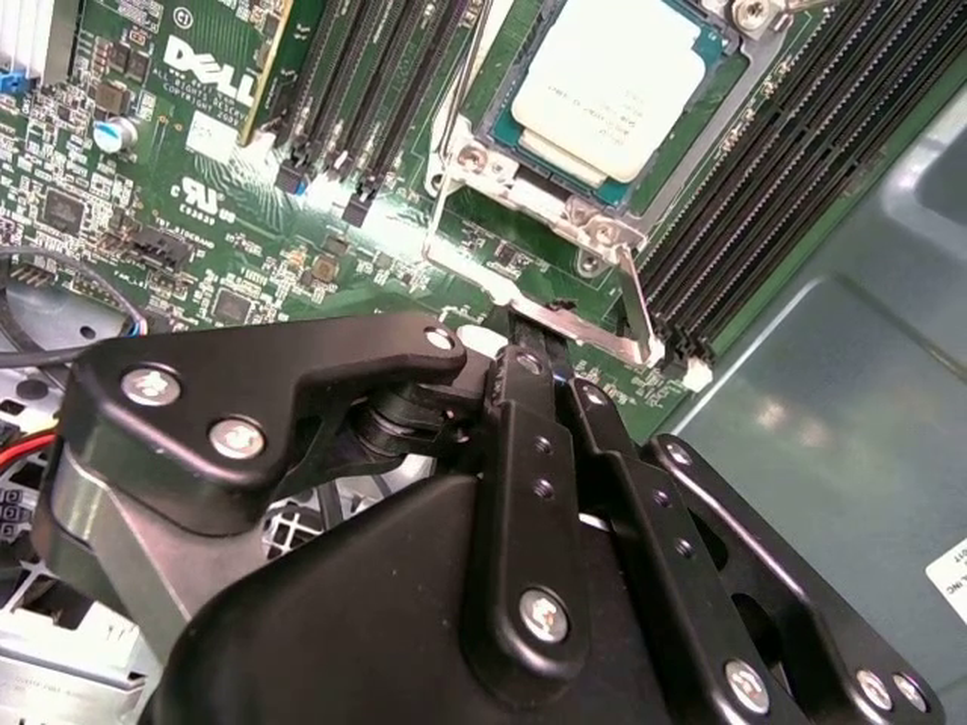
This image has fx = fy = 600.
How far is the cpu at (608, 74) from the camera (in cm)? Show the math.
Physical span ≈ 4.3 cm
Edge pixels: (545, 36), (678, 117)
Span in pixels = sqrt((678 - 545)^2 + (117 - 36)^2) = 156 px
Distance = focal length * physical span / span in pixels = 600 * 4.3 / 156 = 16.5 cm
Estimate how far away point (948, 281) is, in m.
0.15
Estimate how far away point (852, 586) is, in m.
0.14
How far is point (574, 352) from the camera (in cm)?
21.7
